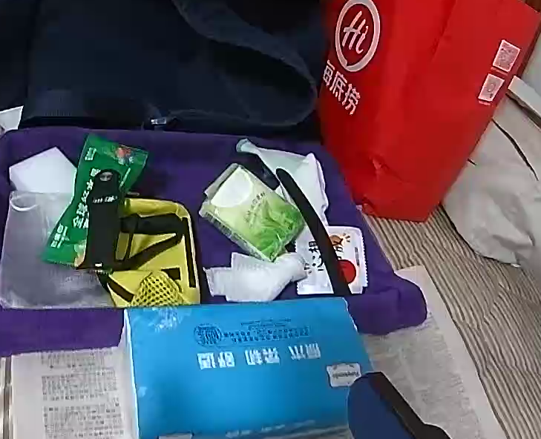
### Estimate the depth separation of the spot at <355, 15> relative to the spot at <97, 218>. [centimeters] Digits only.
13

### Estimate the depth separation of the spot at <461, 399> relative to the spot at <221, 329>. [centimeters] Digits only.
9

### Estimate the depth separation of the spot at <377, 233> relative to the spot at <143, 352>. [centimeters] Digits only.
24

